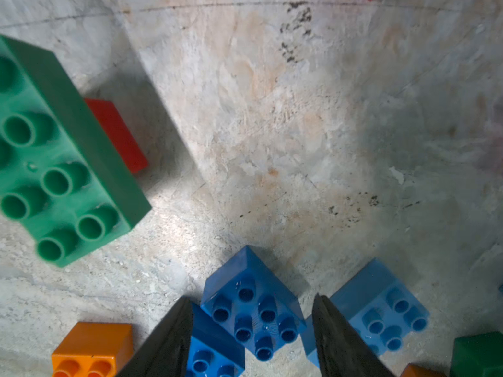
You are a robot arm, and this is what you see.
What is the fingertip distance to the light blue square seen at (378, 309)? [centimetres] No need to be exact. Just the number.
7
